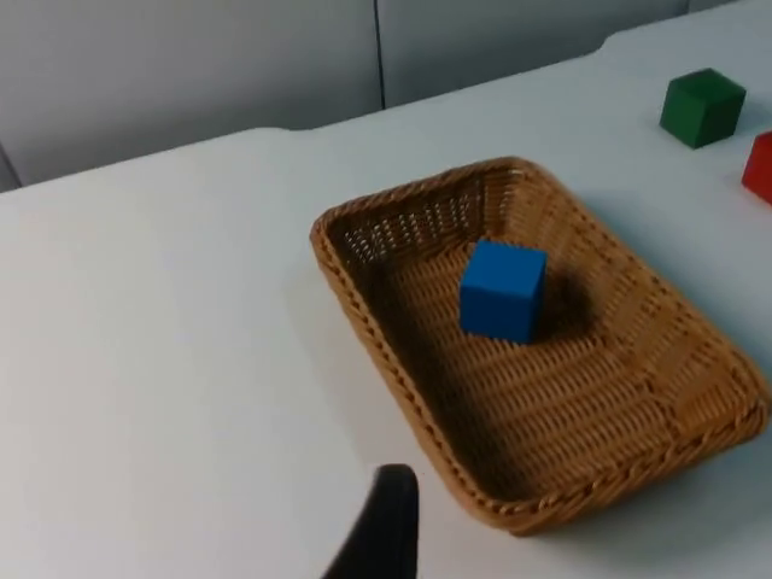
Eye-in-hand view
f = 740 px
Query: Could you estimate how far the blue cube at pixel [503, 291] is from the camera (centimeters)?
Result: About 50.4 centimeters
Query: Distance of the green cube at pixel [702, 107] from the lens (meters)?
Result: About 0.682 meters
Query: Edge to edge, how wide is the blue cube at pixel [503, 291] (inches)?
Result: About 2.2 inches
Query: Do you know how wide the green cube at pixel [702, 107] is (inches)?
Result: About 2.6 inches
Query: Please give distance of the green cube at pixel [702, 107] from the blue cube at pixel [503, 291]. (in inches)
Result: About 12.7 inches
